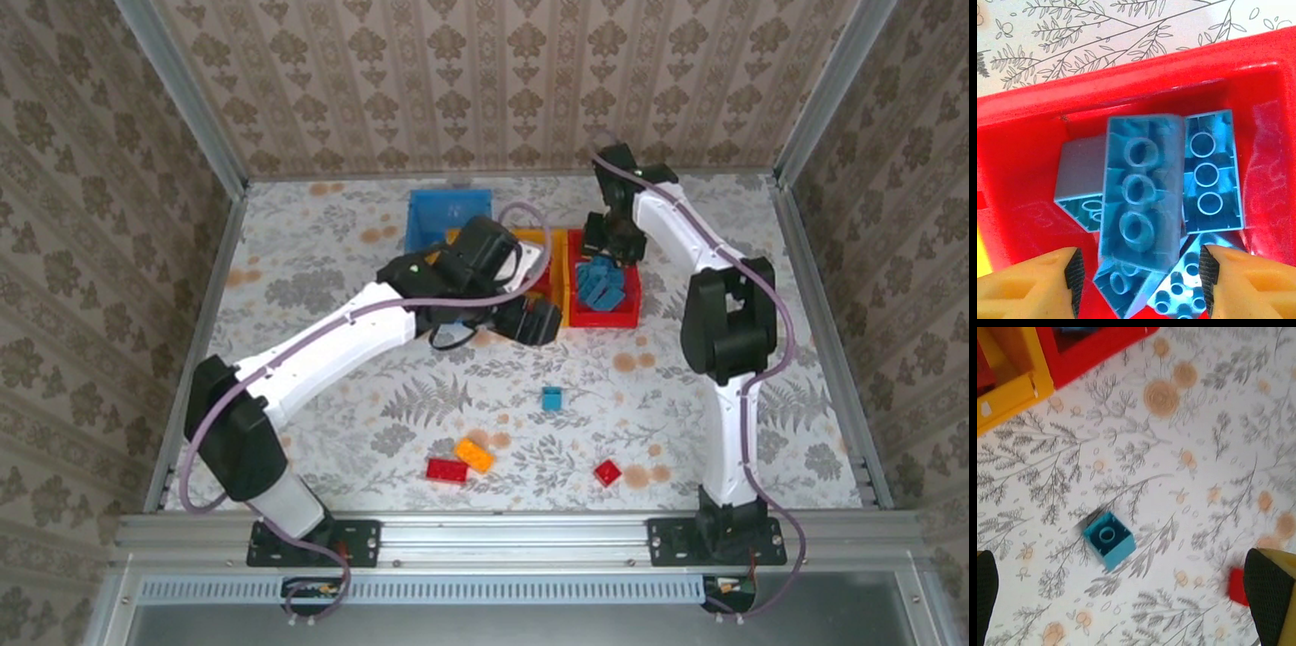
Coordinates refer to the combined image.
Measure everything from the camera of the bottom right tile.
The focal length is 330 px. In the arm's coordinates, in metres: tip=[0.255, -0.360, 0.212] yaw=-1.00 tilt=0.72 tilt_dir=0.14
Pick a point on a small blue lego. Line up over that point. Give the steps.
Small blue lego: at (1109, 540)
Spot straight below the gripper: (1039, 530)
Gap right in the picture ≈ 0.054 m
Gap up in the picture ≈ -0.009 m
Picture right, in the arm's axes = (cos(yaw), sin(yaw)) = (cos(-1.00), sin(-1.00)) = (0.540, -0.841)
Picture up, in the arm's axes = (-sin(yaw), cos(yaw)) = (0.841, 0.540)
Move = gap right * picture right + gap up * picture up = 0.054 * (0.540, -0.841) + (-0.009) * (0.841, 0.540) = (0.022, -0.050) m
Target = tip + move = (0.255, -0.360) + (0.022, -0.050) = (0.277, -0.410) m
Length of the move = sqrt(0.022^2 + (-0.050)^2) = 0.055 m
Lined up before the move (within 0.02 m)? 0.055 >= 0.02, so no
